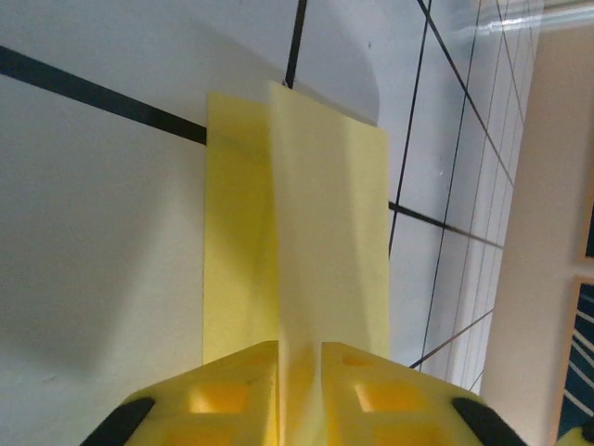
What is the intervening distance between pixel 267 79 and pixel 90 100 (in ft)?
0.159

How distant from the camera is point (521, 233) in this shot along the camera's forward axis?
0.624 meters

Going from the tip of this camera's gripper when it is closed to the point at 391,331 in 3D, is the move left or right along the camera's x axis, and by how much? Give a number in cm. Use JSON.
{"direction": "right", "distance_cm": 5.3}

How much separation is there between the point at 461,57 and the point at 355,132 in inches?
6.31

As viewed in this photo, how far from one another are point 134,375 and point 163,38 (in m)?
0.071

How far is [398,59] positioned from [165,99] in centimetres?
12.6

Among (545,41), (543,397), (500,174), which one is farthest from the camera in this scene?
(545,41)

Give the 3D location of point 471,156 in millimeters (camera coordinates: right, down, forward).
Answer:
(149, -58, 310)

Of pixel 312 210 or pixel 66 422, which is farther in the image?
pixel 312 210

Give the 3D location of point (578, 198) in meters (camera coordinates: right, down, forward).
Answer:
(0.459, -0.043, 0.588)

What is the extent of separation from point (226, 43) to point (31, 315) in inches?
2.73

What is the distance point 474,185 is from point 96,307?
0.340 metres

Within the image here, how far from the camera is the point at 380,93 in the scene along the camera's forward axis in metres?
0.155

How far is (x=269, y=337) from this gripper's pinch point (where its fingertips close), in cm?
2.2

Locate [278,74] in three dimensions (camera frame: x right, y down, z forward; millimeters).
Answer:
(-5, -42, 102)

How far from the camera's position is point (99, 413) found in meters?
0.073

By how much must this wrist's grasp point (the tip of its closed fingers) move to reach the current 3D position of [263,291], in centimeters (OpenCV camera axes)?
(-1.1, -1.5, 1.5)

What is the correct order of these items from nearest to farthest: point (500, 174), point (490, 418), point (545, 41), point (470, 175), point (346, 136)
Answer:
point (490, 418) → point (346, 136) → point (470, 175) → point (500, 174) → point (545, 41)

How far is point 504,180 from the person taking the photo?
49.1cm

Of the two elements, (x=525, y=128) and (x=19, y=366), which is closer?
(x=19, y=366)

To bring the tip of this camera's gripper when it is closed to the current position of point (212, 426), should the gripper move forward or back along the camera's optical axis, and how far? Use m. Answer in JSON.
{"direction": "back", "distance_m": 0.035}

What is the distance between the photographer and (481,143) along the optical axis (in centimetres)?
33.5

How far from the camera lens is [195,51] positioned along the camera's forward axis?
80mm

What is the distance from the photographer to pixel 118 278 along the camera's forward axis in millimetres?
73

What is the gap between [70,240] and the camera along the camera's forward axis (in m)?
0.064

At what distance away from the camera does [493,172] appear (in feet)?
1.354
